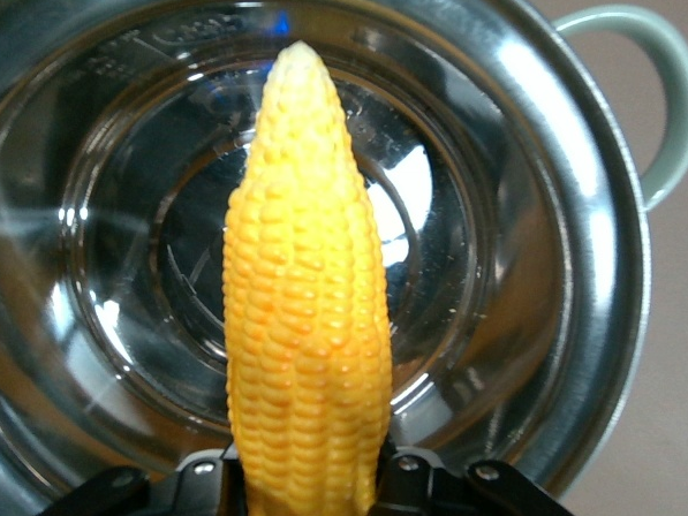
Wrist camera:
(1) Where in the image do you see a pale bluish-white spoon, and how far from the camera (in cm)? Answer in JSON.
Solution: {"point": null, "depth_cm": null}
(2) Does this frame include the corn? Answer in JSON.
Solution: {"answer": true}
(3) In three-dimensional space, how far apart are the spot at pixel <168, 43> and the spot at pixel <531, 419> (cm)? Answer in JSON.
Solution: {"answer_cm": 18.1}
